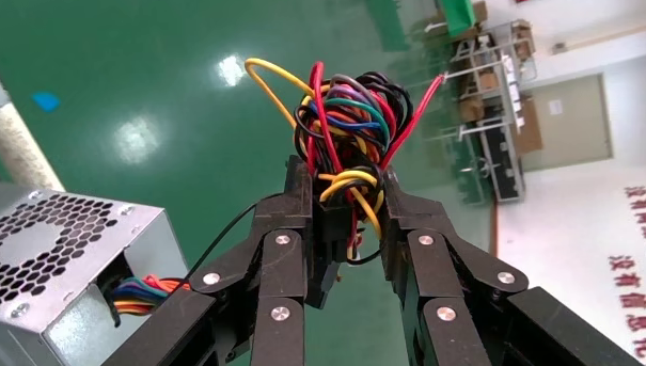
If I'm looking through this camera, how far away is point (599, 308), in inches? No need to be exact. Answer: 237 inches
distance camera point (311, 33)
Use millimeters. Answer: 3133 millimeters
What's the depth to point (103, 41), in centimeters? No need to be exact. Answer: 160 centimeters
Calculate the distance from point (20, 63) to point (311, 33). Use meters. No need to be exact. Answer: 2.08 meters
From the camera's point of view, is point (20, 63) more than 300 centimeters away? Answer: no
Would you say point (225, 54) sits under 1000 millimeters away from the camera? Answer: no
